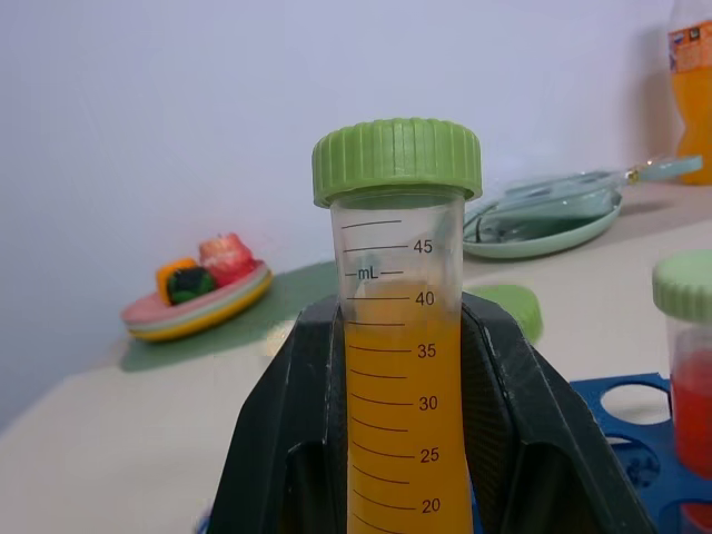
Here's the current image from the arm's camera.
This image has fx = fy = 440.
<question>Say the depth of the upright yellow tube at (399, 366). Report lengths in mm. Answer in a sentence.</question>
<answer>Along the camera's viewing axis, the upright yellow tube at (399, 366) is 82 mm out.</answer>
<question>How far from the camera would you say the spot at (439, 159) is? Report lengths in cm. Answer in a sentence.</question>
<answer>The distance from the camera to the spot at (439, 159) is 7.6 cm.</answer>
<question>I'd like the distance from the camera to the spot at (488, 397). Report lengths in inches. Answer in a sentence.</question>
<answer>Seen from the camera, the spot at (488, 397) lies at a depth of 2.6 in.</answer>
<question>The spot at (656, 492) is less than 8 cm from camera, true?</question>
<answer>no</answer>
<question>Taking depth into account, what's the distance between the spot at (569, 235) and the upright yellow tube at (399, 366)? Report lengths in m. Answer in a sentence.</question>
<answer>distance from the spot at (569, 235) to the upright yellow tube at (399, 366) is roughly 0.407 m</answer>
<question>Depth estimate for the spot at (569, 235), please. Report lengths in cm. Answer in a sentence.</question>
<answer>The estimated depth of the spot at (569, 235) from the camera is 43.2 cm.</answer>
